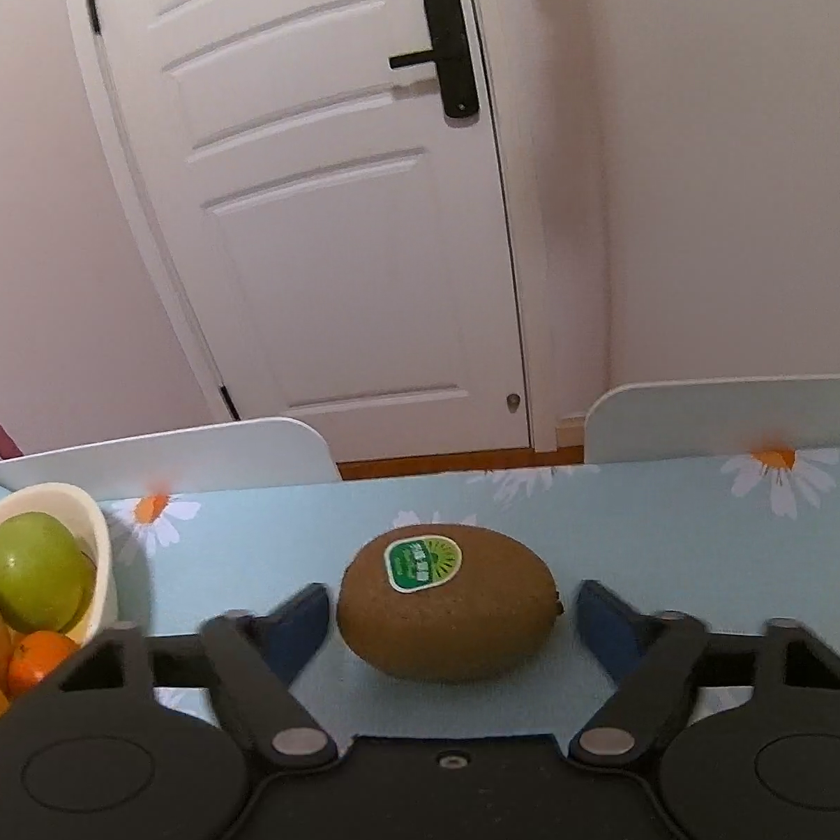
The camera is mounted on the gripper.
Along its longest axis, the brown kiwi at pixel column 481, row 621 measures 61 mm.
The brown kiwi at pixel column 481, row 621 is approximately 43 mm in width.
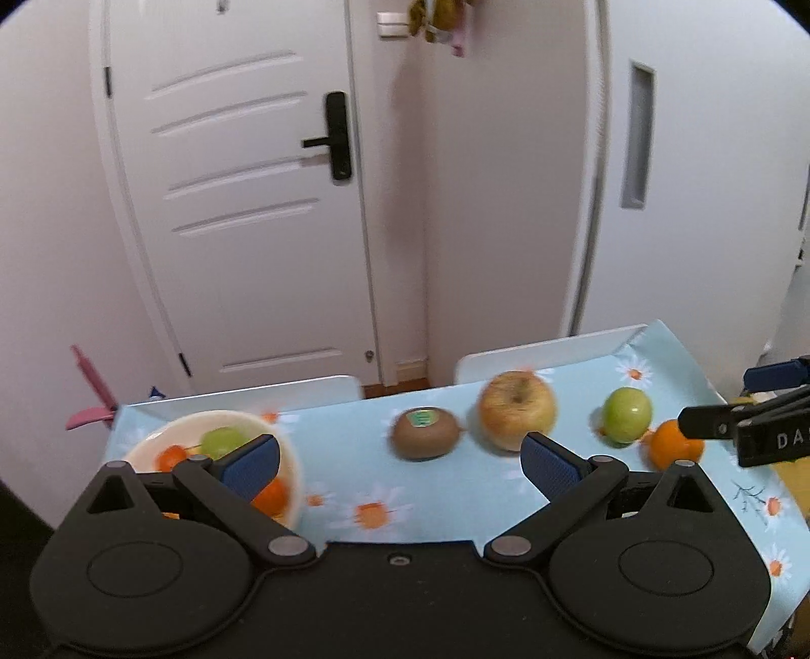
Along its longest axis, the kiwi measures 64 mm.
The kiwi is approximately 44 mm in width.
